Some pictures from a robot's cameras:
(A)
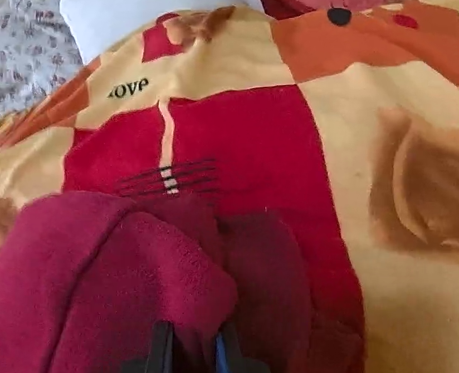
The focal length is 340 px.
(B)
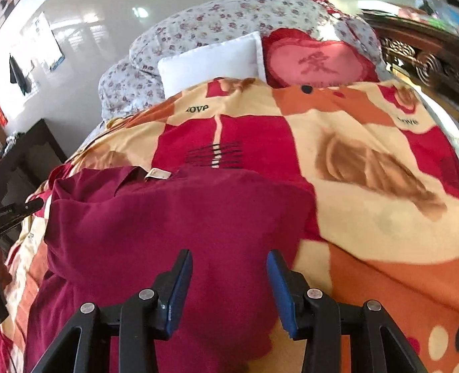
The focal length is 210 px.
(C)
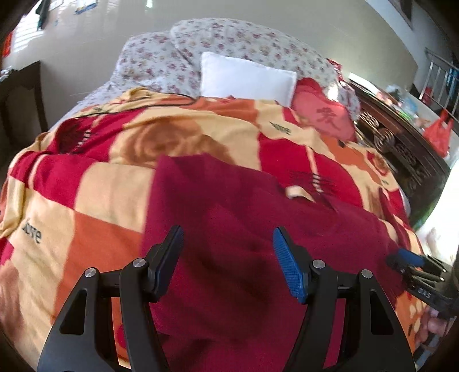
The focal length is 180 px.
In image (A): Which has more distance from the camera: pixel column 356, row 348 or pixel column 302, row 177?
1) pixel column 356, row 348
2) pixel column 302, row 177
2

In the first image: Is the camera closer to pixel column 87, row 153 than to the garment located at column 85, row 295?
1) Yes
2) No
2

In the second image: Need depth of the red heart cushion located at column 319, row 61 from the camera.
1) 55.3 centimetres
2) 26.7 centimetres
1

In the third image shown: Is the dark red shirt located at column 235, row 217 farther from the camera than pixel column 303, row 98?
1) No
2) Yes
1

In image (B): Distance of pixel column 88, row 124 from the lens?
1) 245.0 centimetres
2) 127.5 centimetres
2

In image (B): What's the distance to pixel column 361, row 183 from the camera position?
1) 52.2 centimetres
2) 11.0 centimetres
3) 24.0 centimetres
3

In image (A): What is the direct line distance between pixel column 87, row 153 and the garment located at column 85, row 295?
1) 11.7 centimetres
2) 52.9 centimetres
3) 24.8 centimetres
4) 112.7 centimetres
3

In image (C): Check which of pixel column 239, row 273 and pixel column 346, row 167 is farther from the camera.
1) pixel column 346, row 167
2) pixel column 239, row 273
1

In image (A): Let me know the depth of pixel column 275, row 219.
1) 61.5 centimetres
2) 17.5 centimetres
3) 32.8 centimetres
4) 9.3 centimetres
2

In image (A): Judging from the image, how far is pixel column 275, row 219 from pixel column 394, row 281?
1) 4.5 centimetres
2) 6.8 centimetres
2

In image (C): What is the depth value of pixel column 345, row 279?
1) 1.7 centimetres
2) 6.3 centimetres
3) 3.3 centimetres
2

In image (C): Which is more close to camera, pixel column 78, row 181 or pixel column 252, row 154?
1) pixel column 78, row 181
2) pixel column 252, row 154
1

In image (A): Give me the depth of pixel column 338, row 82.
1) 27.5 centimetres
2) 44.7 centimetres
1

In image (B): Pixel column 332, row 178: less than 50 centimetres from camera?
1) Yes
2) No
1

